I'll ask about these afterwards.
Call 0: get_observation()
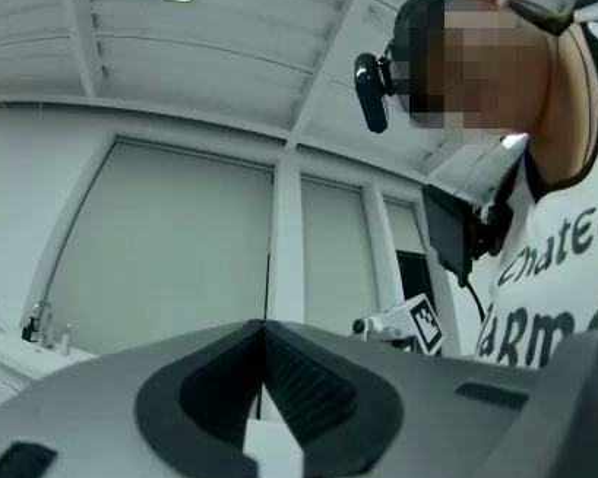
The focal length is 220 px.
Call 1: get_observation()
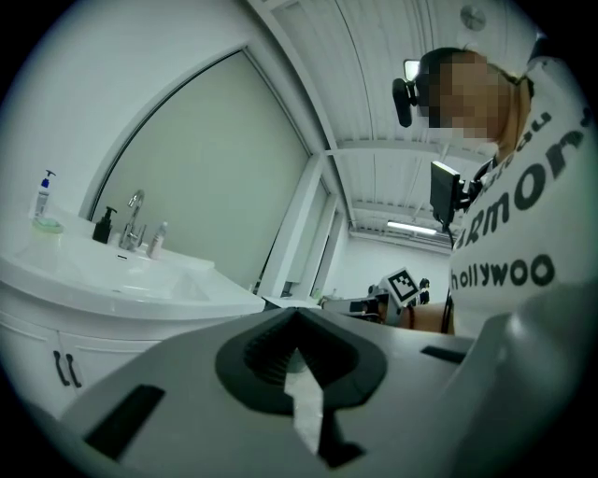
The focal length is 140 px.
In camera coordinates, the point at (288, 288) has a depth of 2.31 metres.
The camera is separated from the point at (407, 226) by 2.68 metres.
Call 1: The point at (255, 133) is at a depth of 1.06 metres.
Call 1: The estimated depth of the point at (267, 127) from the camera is 1.15 metres.
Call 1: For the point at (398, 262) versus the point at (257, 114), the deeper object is the point at (398, 262).
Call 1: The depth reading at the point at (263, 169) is 1.26 metres.
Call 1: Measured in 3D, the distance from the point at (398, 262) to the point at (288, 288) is 3.09 metres.
